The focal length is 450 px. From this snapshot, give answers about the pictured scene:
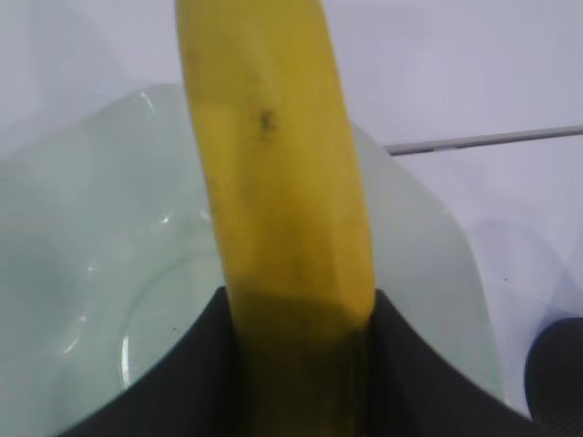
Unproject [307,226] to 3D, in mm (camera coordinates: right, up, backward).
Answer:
(3, -4, -88)

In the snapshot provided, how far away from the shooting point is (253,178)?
88 millimetres

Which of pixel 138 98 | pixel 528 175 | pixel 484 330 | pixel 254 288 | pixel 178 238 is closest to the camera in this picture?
pixel 254 288

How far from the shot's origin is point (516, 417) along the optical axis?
65 millimetres

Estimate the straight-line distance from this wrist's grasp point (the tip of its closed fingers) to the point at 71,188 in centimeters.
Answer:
11.5

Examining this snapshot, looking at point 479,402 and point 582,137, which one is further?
point 582,137

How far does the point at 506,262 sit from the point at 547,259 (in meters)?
0.028

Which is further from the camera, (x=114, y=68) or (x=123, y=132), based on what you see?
(x=114, y=68)

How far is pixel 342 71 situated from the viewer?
26.8 centimetres

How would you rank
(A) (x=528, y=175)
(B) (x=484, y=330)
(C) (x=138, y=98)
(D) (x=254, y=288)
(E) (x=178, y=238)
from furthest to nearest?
(A) (x=528, y=175)
(B) (x=484, y=330)
(E) (x=178, y=238)
(C) (x=138, y=98)
(D) (x=254, y=288)

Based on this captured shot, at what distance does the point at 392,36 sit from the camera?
0.284m

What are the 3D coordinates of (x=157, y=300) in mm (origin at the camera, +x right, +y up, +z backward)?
(-62, -44, -206)

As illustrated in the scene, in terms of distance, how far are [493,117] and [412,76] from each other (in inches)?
2.29

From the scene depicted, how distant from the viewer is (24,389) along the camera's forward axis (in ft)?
0.606

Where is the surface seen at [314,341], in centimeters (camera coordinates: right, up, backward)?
(0.5, -2.8, -9.1)

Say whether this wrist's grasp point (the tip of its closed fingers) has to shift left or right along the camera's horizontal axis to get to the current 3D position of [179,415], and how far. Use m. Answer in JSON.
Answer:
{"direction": "left", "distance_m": 0.019}

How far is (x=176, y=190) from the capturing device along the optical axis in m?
0.212

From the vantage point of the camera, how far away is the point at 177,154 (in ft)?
0.662

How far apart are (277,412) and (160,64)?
19.9cm

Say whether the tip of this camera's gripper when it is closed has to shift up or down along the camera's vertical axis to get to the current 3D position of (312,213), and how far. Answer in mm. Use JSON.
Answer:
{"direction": "up", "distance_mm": 30}

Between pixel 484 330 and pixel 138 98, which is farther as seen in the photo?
pixel 484 330

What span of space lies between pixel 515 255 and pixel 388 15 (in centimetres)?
16.7

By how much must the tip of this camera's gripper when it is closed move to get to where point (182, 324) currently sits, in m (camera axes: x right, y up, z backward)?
(-0.052, -0.024, -0.085)

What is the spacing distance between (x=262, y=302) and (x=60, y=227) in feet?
0.418

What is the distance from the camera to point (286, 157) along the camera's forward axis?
8.7 cm

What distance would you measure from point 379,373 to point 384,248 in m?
0.127

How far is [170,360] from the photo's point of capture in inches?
3.30
